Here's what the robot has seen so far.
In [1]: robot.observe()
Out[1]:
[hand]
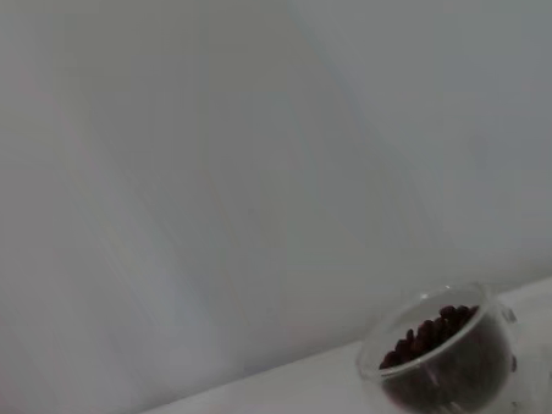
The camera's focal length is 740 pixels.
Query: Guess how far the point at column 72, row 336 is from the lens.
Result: Around 0.889 metres.
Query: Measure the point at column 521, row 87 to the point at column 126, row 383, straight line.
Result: About 0.585 metres.
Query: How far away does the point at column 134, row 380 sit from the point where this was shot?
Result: Depth: 0.872 metres.
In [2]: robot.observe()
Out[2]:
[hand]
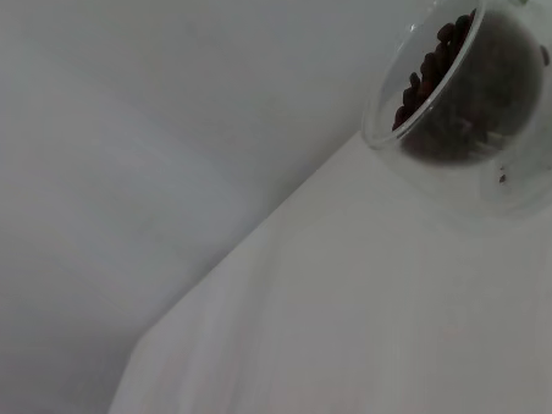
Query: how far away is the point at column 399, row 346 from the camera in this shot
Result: 0.379 metres or so.
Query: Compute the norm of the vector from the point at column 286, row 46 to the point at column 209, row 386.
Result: About 0.291 metres.
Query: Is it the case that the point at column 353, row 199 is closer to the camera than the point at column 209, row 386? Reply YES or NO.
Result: YES
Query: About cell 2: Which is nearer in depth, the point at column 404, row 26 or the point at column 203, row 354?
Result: Going with the point at column 404, row 26.
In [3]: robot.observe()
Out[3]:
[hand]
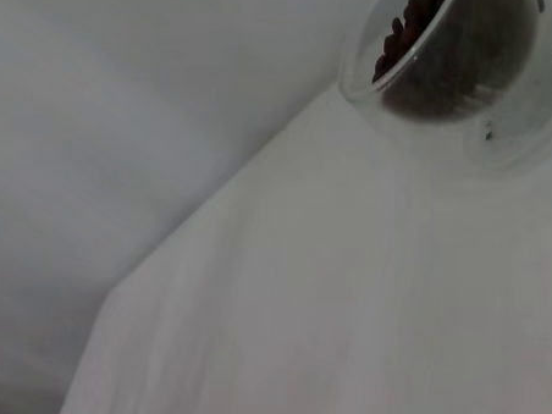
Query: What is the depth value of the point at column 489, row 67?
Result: About 0.287 metres.
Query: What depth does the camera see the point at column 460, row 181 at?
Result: It's 0.347 metres away.
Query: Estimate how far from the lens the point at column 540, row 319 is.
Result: About 0.260 metres.
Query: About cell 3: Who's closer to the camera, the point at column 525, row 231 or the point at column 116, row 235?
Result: The point at column 525, row 231 is in front.
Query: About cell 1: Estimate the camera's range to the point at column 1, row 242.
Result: About 0.870 metres.
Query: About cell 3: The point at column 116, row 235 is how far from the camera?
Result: 0.876 metres from the camera.
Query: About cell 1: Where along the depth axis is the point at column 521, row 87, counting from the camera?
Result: The point at column 521, row 87 sits about 0.513 metres away.
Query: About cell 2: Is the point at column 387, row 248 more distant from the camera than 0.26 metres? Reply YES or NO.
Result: YES
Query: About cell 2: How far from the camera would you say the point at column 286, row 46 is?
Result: Depth: 0.580 metres.
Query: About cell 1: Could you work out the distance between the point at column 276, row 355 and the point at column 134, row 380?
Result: Around 0.217 metres, point to point.
